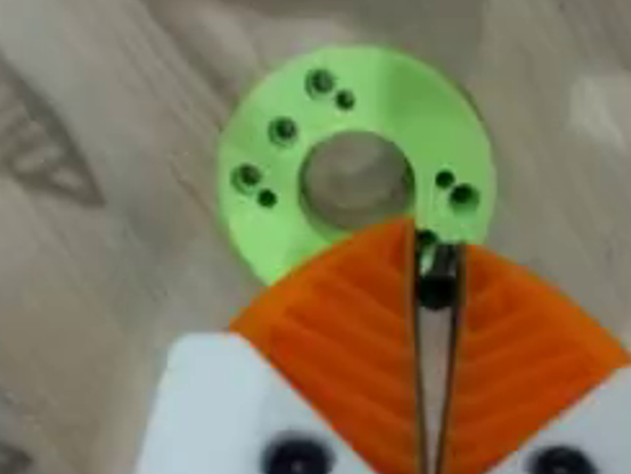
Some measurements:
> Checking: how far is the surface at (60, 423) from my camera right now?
Somewhere near 34.4 centimeters.
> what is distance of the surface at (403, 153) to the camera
Estimated at 31.3 centimeters.
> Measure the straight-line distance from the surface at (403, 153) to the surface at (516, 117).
About 4.0 centimeters apart.
